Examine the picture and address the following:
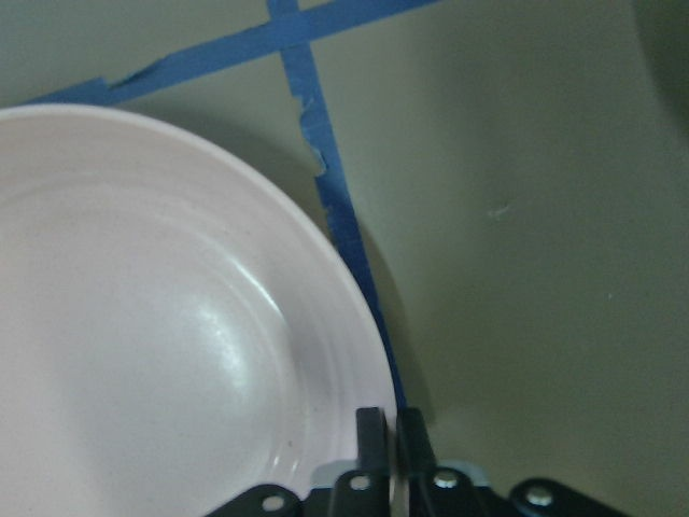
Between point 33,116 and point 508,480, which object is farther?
point 508,480

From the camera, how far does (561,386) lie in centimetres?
17.1

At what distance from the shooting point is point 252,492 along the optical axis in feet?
0.35

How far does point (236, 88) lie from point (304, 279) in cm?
6.6

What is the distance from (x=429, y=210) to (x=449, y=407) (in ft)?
0.23

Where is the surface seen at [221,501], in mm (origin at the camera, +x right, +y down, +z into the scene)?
(-44, 85, 176)

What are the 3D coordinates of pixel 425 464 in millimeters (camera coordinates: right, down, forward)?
(19, 50, 122)

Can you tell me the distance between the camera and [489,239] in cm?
16.5

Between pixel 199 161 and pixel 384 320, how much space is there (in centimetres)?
7.9

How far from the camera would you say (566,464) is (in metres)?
0.17

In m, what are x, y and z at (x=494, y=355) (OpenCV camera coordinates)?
(0.050, 0.033, 0.170)

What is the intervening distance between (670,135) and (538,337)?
76 millimetres

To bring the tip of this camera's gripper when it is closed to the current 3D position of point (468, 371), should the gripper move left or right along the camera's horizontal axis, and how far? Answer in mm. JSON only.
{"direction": "right", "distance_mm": 29}

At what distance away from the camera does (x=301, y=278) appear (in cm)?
15.8

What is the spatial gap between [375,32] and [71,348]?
146mm

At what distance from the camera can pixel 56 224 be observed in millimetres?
164

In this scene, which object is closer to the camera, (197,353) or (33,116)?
(33,116)

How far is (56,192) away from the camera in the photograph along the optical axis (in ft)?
0.53

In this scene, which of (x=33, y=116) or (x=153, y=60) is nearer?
(x=33, y=116)

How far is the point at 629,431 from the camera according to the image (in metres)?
0.17

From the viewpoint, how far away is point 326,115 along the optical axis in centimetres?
16.3

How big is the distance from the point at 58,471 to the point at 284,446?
8.2cm

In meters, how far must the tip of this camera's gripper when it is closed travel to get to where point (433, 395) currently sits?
0.02

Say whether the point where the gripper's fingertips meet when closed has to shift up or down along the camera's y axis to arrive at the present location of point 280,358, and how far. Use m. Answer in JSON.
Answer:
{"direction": "up", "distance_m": 0.024}

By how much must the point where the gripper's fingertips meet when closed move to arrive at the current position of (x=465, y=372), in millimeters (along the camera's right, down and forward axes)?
(28, -19, 11)
